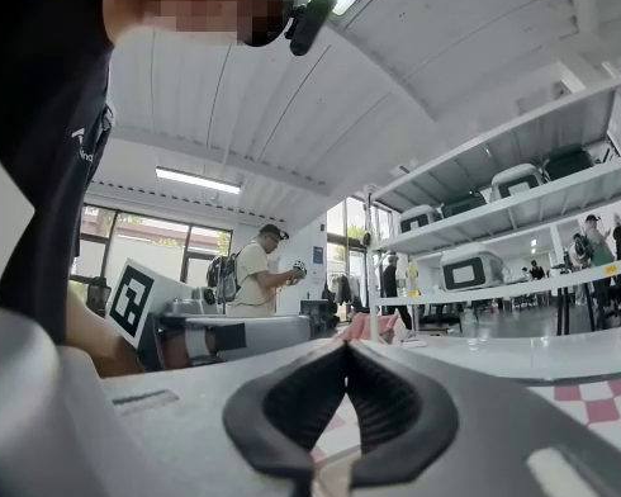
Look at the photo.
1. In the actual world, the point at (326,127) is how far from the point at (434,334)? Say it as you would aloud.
Two hundred seventy-four centimetres.
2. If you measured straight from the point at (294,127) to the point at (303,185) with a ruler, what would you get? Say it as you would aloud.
One hundred seventeen centimetres.
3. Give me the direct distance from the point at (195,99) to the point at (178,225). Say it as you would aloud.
Three hundred fifty-one centimetres.
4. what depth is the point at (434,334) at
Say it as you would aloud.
One hundred sixty centimetres.
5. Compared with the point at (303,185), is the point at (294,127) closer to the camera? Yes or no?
Yes.
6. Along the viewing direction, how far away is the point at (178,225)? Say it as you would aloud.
Four hundred fifty-two centimetres.
